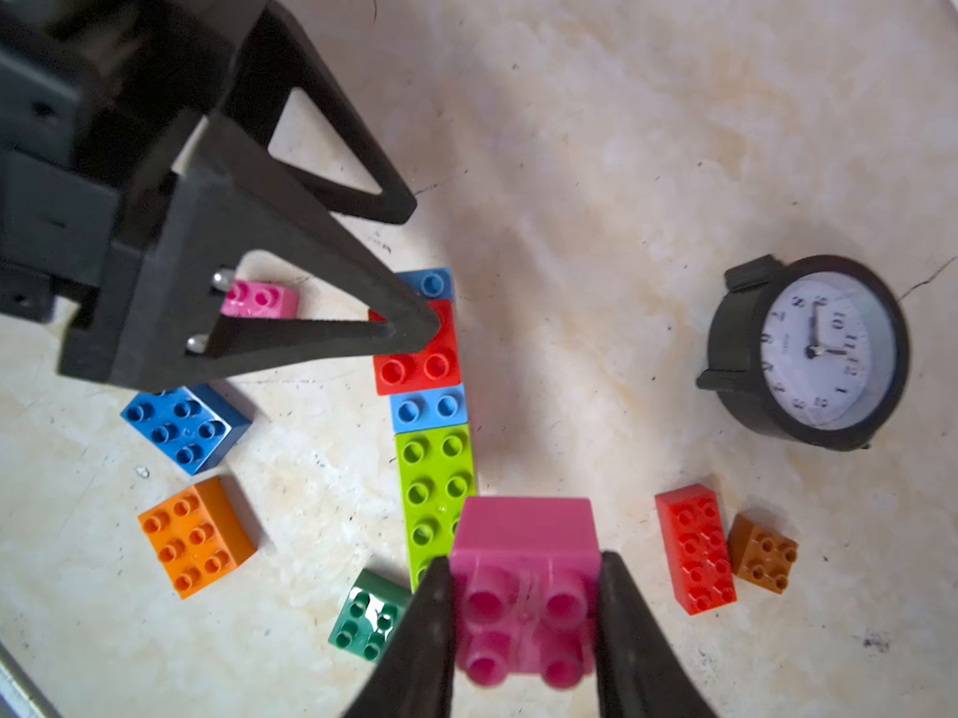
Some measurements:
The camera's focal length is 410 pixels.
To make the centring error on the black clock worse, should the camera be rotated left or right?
left
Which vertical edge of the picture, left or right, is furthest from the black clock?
left
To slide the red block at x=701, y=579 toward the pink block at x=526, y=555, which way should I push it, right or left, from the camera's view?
left
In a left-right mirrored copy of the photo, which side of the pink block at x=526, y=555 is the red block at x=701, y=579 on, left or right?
left
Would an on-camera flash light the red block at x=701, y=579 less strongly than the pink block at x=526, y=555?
yes
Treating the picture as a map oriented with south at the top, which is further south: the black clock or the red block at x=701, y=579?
the black clock
